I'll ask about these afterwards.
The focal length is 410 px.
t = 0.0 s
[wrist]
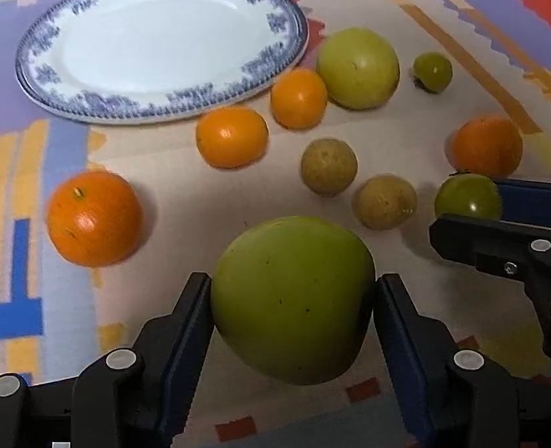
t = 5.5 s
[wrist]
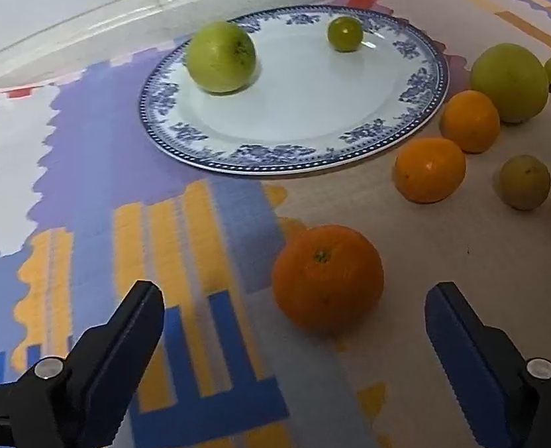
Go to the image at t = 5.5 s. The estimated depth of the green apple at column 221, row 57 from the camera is 9.8 inches.
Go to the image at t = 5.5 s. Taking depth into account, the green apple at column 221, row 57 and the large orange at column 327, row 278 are 6.9 inches apart.
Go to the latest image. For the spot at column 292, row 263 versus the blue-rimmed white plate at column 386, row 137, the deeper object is the blue-rimmed white plate at column 386, row 137.
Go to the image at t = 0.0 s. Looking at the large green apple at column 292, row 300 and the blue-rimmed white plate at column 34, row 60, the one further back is the blue-rimmed white plate.
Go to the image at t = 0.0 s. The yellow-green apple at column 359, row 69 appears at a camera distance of 8.3 inches.
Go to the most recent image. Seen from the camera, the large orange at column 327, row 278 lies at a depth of 5.5 inches.
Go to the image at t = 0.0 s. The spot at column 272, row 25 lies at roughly 10.9 inches from the camera.
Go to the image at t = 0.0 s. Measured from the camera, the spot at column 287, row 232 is 4.2 inches away.
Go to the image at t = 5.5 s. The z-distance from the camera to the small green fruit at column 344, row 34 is 11.1 inches.
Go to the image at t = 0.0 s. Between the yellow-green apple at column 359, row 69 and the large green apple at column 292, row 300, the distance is 6.3 inches.
